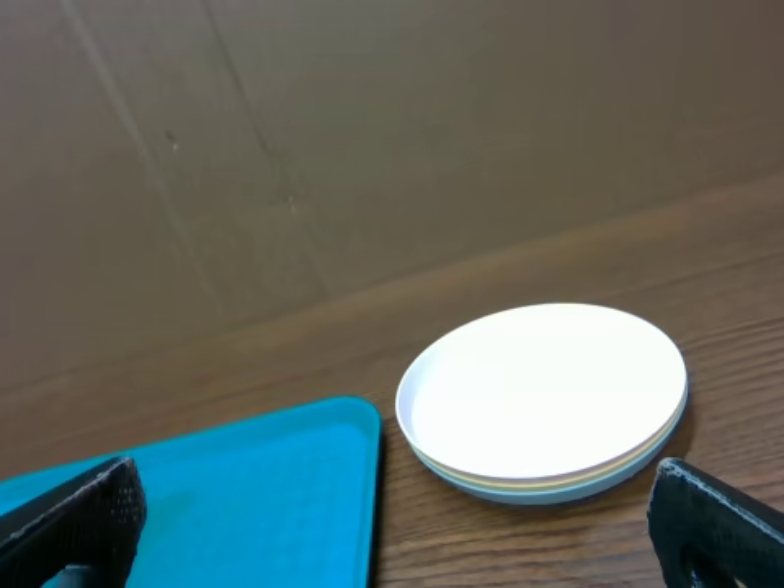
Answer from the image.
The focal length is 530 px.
What is the lateral distance, with direction, from the gripper tips to the white plate at [546, 389]? Report lengths in centimeters. Use a full sentence. The lateral move that lines the hand up with the white plate at [546, 389] is 10.4 centimetres right.
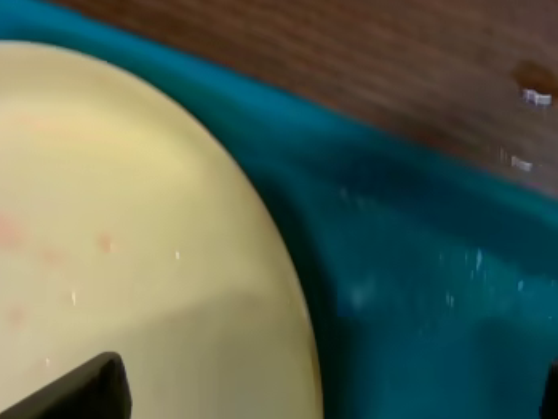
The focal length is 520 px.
What is the lateral distance, with direction, from the gripper tips to the white plate at [51, 227]? Report lengths in centimeters. Use a full sentence. The lateral move that lines the hand up with the white plate at [51, 227] is 7.7 centimetres left.
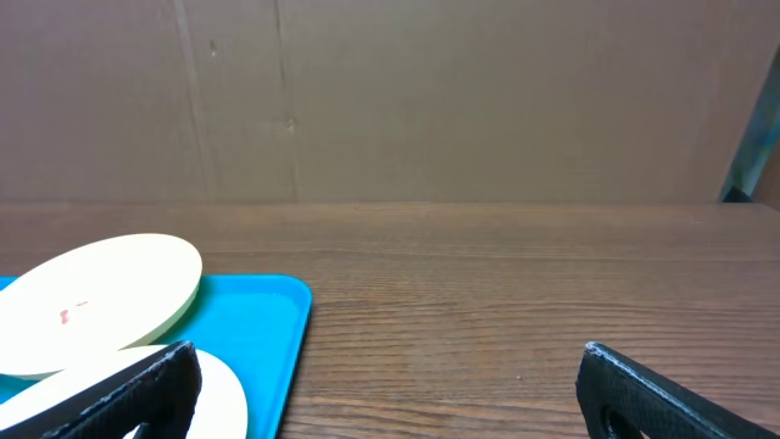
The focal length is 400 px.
What is the lateral distance, with direction, from the gripper tips to the tray at [245, 318]? Report lengths in centimeters. Use a full sentence. The lateral move that lines the hand up with the tray at [245, 318] is 13.8 centimetres left.
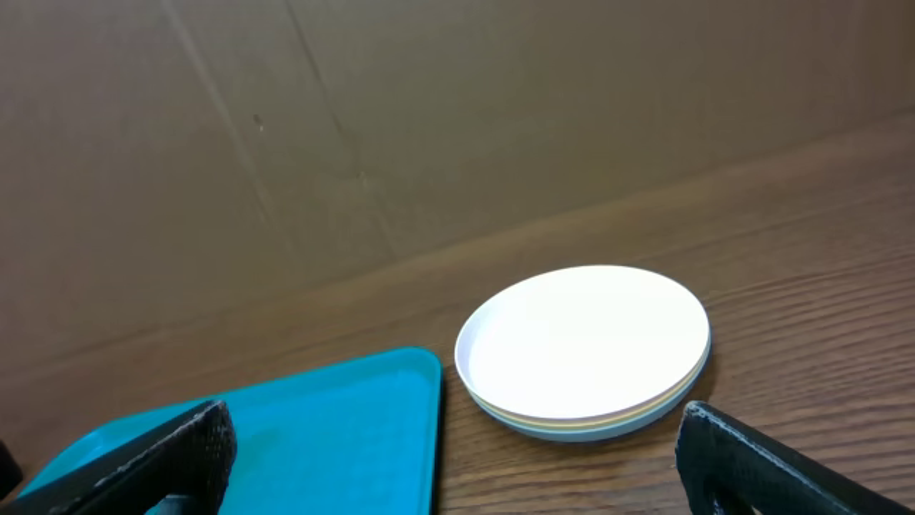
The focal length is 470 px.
What is the lateral distance, with direction, from the gripper tips to the white plate at [586, 338]? Report lengths in centimeters. Use a full sentence. The lateral move that lines the hand up with the white plate at [586, 338] is 10.5 centimetres right.
